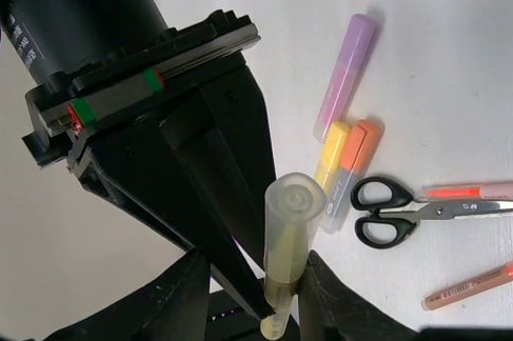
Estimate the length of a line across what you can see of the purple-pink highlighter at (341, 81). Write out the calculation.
Actual size ≈ 11.6 cm
Edges: (319, 140), (366, 16)
Size in pixels = √((366 − 319)² + (140 − 16)²) = 133 px
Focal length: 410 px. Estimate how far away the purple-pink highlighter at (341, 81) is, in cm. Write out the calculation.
Distance = focal length × actual size / size in pixels = 410 × 11.6 / 133 = 35.8 cm
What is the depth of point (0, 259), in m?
0.565
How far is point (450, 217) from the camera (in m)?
0.311
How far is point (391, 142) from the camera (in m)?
0.348
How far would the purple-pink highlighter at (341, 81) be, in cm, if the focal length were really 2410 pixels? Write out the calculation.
Distance = focal length × actual size / size in pixels = 2410 × 11.6 / 133 = 210.2 cm
